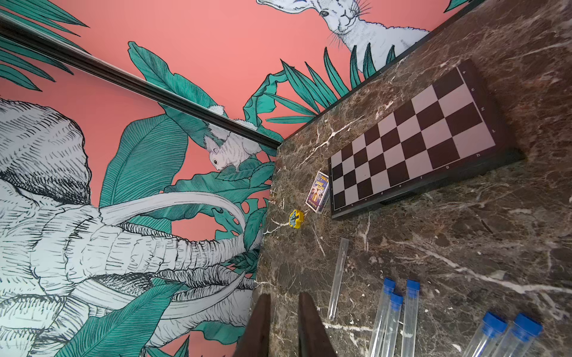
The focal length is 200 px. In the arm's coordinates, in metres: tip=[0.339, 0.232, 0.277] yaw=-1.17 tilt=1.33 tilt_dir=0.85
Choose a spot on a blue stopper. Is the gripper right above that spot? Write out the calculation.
Blue stopper: at (495, 326)
Going straight down, the gripper lands at: (509, 317)
Offset right in the image ≈ -0.012 m
Offset up in the image ≈ -0.007 m
Image right, in the arm's axes = (cos(yaw), sin(yaw)) = (cos(-1.17), sin(-1.17)) = (0.390, -0.921)
Image up, in the arm's axes = (-sin(yaw), cos(yaw)) = (0.921, 0.390)
Move = offset right × image right + offset up × image up = -0.012 × (0.390, -0.921) + (-0.007) × (0.921, 0.390) = (-0.011, 0.008) m
Goal = tip + move = (0.339, 0.232) + (-0.011, 0.008) = (0.328, 0.240) m
Length of the move = √((-0.011)² + 0.008²) = 0.014 m
Lined up (within 0.02 m)? 0.014 < 0.02, so yes
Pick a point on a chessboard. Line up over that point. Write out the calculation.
Chessboard: at (444, 139)
Going straight down, the gripper lands at: (509, 317)
Offset right in the image ≈ 0.034 m (measured in the arm's xy plane; from this camera angle, the point appears left of the landing spot)
Offset up in the image ≈ 0.189 m
Image right, in the arm's axes = (cos(yaw), sin(yaw)) = (cos(-1.17), sin(-1.17)) = (0.390, -0.921)
Image up, in the arm's axes = (-sin(yaw), cos(yaw)) = (0.921, 0.390)
Move = offset right × image right + offset up × image up = 0.034 × (0.390, -0.921) + 0.189 × (0.921, 0.390) = (0.187, 0.042) m
Goal = tip + move = (0.339, 0.232) + (0.187, 0.042) = (0.526, 0.274) m
Length of the move = √(0.187² + 0.042²) = 0.192 m
Lined up to begin with (within 0.02 m)? 0.192 ≥ 0.02, so no
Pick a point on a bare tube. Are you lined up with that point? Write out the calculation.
Bare tube: at (344, 242)
Going straight down, the gripper lands at: (509, 317)
Offset right in the image ≈ -0.191 m
Offset up in the image ≈ 0.126 m
Image right, in the arm's axes = (cos(yaw), sin(yaw)) = (cos(-1.17), sin(-1.17)) = (0.390, -0.921)
Image up, in the arm's axes = (-sin(yaw), cos(yaw)) = (0.921, 0.390)
Move = offset right × image right + offset up × image up = -0.191 × (0.390, -0.921) + 0.126 × (0.921, 0.390) = (0.042, 0.225) m
Goal = tip + move = (0.339, 0.232) + (0.042, 0.225) = (0.381, 0.457) m
Length of the move = √(0.042² + 0.225²) = 0.229 m
Lined up (within 0.02 m)? 0.229 ≥ 0.02, so no
